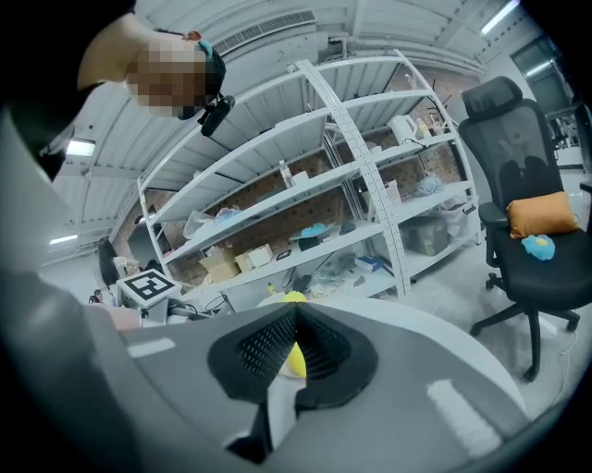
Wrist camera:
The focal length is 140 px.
Operator: How much distance separates the camera from the spot at (198, 127)? Reply in plain English.
Robot: Looks like 80.2 cm.
Operator: How far into the scene is the spot at (402, 291), counting from the camera? Reply in plain English.
Robot: I'd say 83.3 cm.
Operator: What depth does the camera see the spot at (257, 296) at? Reply in plain English.
Robot: Depth: 162.3 cm.
Operator: From the camera's point of view, is the spot at (199, 224) or the spot at (335, 167) farther away? Reply in plain English.
Robot: The spot at (335, 167) is further away.
Operator: Along the viewing direction, how far away is the spot at (337, 150)? Reply in plain English.
Robot: The depth is 124.3 cm.
Operator: how far away is the spot at (277, 121) from the camera in this shot
Reply in plain English.
Robot: Roughly 119.5 cm.
